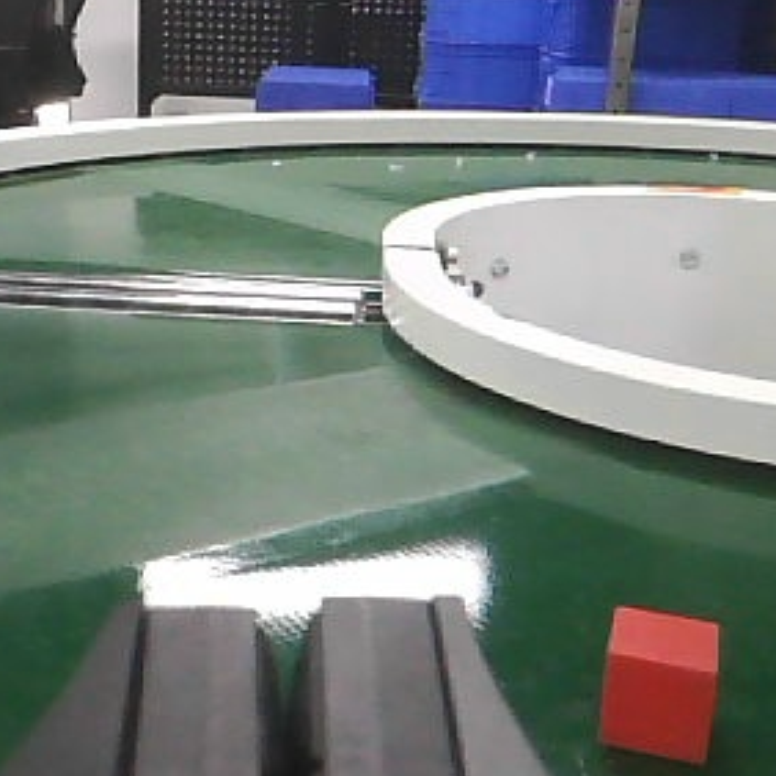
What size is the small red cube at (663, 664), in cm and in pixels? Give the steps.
Physical size ≈ 4.6 cm
Endpoints: (650, 751), (671, 615)
Apparent size = √((671 − 650)² + (751 − 615)²) = 138 px
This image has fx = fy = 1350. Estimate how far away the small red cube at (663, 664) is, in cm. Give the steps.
Distance from the camera = focal length × physical size ÷ apparent size = 1350 × 4.6 ÷ 138 = 45.0 cm
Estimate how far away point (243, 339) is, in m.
0.879
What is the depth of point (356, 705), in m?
0.099
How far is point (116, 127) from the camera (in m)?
1.540
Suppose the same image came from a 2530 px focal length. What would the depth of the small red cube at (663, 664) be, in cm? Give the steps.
Distance from the camera = focal length × physical size ÷ apparent size = 2530 × 4.6 ÷ 138 = 84.3 cm
